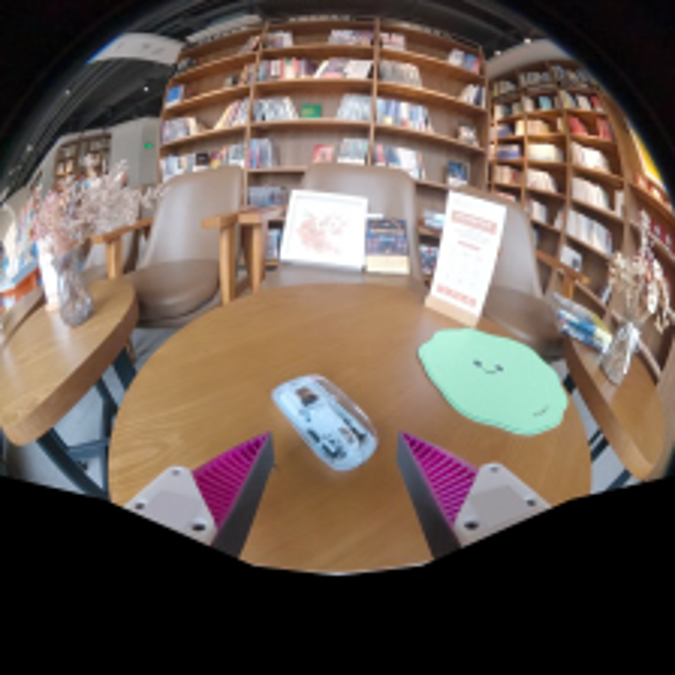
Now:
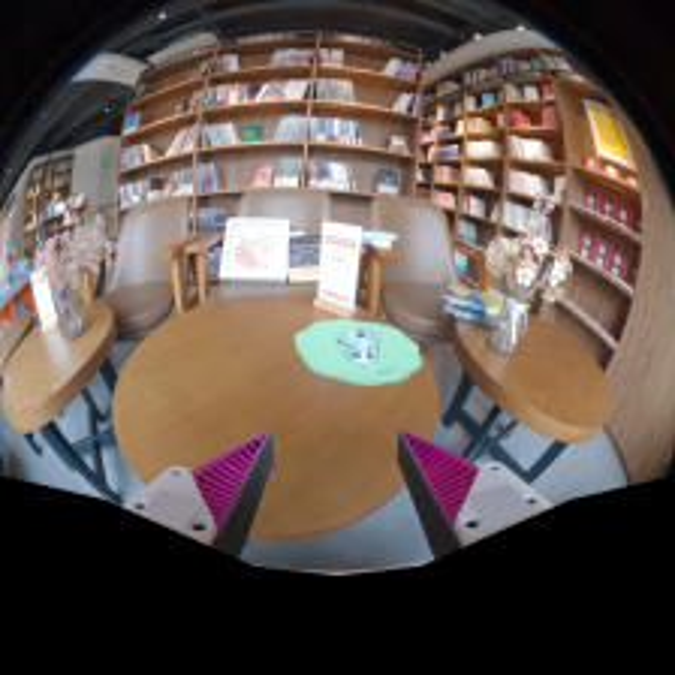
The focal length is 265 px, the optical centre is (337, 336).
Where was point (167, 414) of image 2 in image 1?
hidden
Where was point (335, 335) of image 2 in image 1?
[471, 354]
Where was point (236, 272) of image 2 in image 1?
[300, 254]
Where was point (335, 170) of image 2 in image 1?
[404, 156]
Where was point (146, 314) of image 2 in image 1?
[182, 297]
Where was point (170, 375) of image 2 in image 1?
[214, 407]
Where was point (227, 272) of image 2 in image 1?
[289, 253]
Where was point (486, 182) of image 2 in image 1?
[549, 187]
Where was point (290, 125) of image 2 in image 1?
[354, 104]
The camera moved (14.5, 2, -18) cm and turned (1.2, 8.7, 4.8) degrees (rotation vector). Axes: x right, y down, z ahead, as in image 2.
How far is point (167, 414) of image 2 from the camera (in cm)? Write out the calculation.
In image 1: hidden, so can't triangulate
Depth by eye ≈ 32.6 cm
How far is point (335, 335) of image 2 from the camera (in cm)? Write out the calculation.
In image 1: (471, 354)
Lens distortion: too large to triangulate
Depth by eye ≈ 56.0 cm
